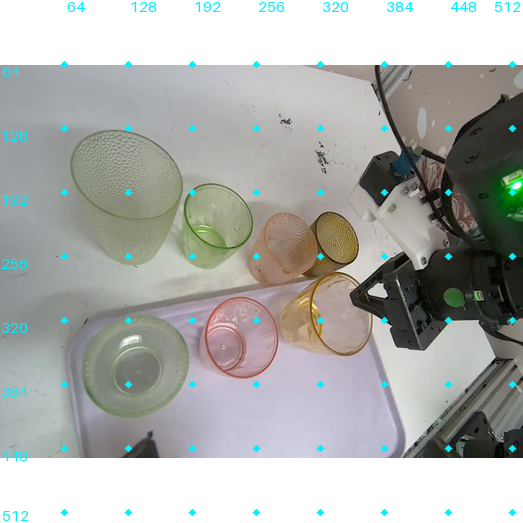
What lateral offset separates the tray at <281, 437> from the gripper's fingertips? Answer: 0.7 cm to the left
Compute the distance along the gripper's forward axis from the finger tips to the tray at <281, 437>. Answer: 16.4 cm
